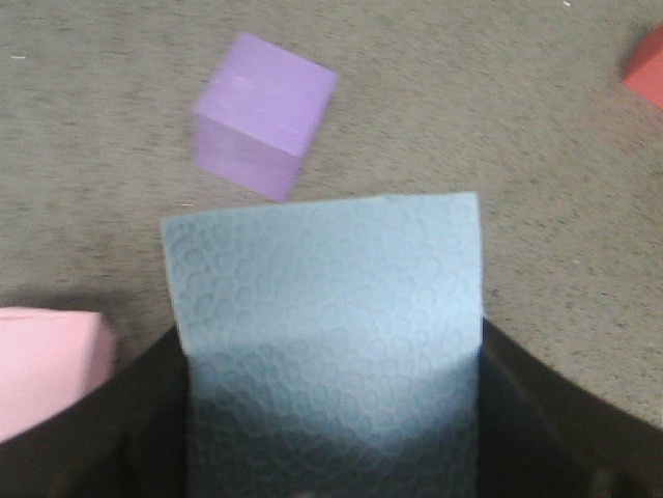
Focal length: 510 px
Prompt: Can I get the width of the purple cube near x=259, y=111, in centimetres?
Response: 5.9 cm.

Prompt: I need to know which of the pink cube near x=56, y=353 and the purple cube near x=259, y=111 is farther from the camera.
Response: The purple cube.

